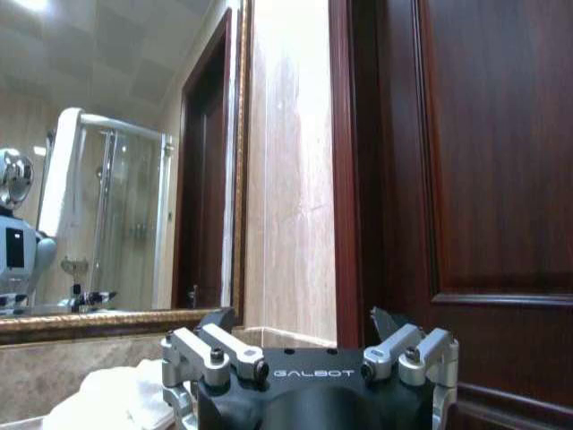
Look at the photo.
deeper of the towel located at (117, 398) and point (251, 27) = point (251, 27)
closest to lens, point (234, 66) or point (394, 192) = point (394, 192)
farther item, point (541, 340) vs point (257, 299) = point (257, 299)
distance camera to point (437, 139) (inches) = 26.9
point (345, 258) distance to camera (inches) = 28.4
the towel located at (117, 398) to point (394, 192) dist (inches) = 28.1
